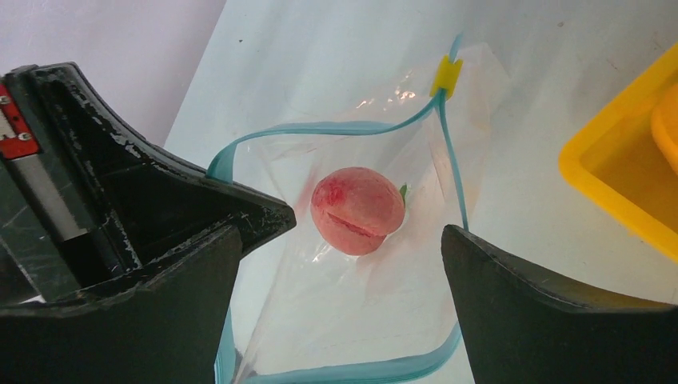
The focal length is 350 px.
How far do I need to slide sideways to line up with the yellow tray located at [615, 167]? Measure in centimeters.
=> I'd say 20.4 centimeters right.
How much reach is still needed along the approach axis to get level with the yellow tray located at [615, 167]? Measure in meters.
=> That'd be 0.094 meters.
